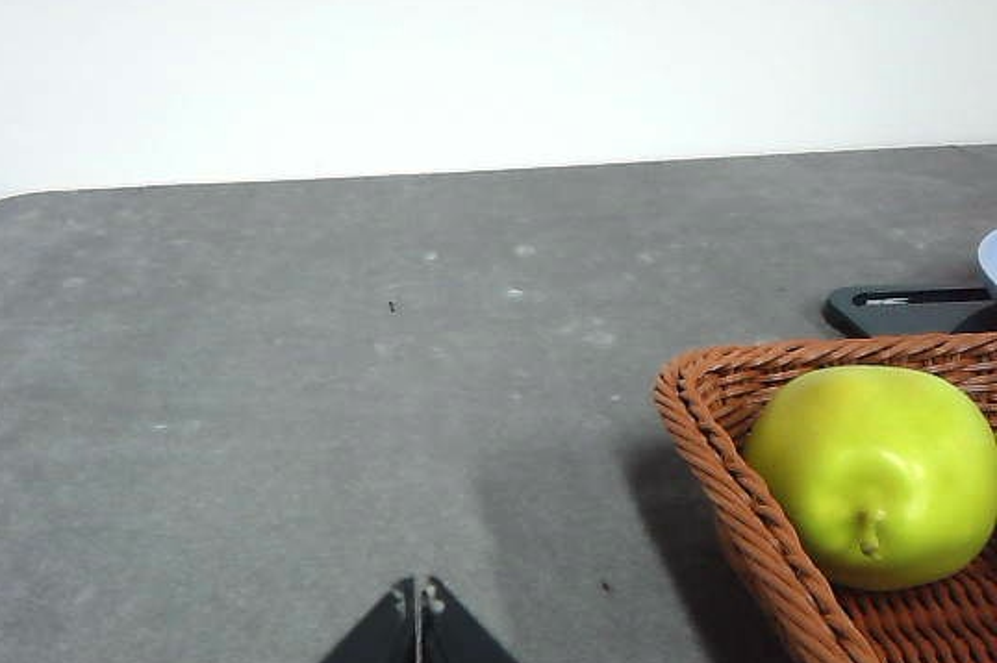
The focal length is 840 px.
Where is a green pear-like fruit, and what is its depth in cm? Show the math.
Position in the image: (871, 473)
Edges: (819, 369), (955, 573)
Apparent size = √((955 − 819)² + (573 − 369)²) = 245 px
True size ≈ 7.0 cm
Distance from the camera = focal length × true size ÷ apparent size = 840 × 7.0 ÷ 245 = 24.0 cm
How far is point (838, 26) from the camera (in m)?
0.686
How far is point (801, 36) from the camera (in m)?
0.688
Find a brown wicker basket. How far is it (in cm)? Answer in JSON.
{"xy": [738, 493], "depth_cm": 24.1}
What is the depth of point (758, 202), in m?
0.640
